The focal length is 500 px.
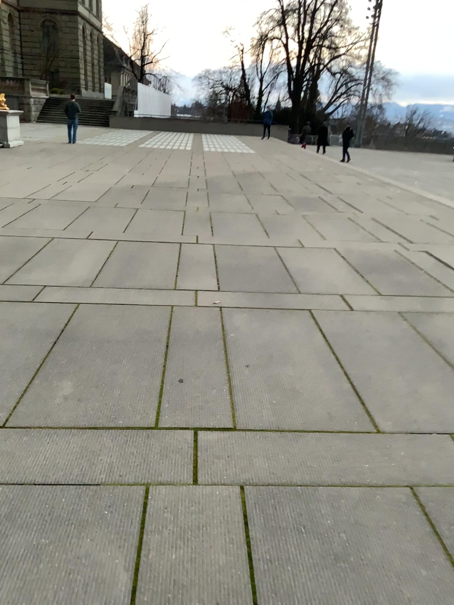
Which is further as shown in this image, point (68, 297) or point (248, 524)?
point (68, 297)

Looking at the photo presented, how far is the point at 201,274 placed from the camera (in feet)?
15.5

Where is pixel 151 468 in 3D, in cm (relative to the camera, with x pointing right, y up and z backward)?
(-33, -76, -220)

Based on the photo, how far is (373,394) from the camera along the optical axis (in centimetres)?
288

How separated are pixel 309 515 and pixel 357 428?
0.70 m

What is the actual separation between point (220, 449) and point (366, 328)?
1.84m

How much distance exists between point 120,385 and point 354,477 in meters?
1.35

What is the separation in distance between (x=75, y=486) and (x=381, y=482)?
1300 millimetres

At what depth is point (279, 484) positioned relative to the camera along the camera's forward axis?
2.15m

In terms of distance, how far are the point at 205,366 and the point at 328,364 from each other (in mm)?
788

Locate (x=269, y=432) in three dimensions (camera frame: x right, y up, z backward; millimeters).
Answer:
(217, -682, -2500)

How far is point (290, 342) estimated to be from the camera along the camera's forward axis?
11.4ft

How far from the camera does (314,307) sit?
4125 millimetres

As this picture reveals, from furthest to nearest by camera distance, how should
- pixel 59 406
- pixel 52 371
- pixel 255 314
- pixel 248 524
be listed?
pixel 255 314 > pixel 52 371 > pixel 59 406 > pixel 248 524

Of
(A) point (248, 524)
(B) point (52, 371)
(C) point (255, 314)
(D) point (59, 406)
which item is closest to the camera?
(A) point (248, 524)

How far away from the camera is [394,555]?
182cm

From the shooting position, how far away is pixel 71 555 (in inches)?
68.8

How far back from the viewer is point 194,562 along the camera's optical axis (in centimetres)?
175

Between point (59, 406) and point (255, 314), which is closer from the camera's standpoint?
point (59, 406)

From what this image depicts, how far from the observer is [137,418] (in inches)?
100

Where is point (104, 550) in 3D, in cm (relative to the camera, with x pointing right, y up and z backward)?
(-43, -90, -177)

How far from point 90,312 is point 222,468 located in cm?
198
